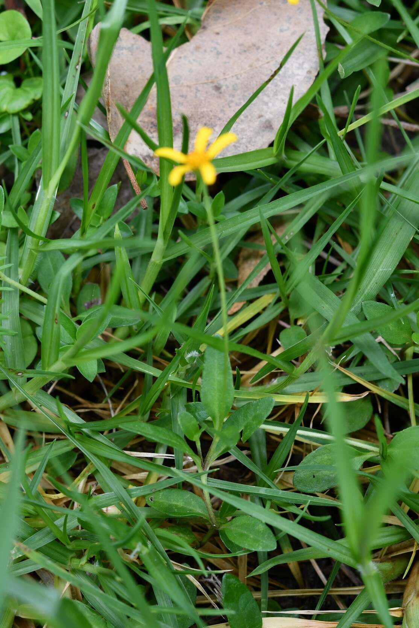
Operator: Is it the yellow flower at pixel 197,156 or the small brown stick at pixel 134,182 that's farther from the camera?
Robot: the small brown stick
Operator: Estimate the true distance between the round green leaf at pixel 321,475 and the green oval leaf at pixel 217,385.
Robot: 3.9 cm
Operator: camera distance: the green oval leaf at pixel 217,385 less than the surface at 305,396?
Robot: yes
